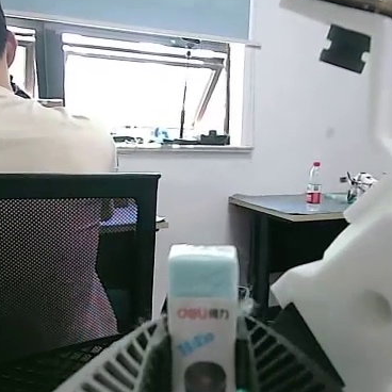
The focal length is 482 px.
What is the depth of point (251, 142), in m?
2.593
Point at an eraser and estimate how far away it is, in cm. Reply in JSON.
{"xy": [203, 297], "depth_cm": 12.5}
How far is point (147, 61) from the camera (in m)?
2.385
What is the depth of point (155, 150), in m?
2.400
